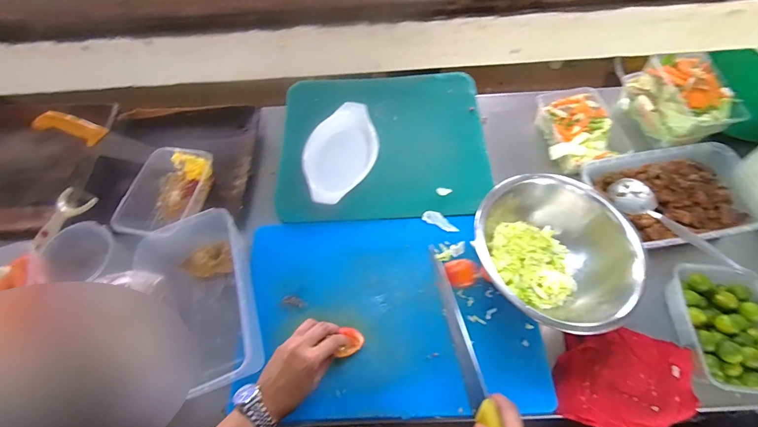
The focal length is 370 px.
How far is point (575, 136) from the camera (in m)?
0.673
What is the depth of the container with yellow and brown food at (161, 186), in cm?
66.3
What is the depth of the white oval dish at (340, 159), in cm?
68.5
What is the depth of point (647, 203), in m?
0.564
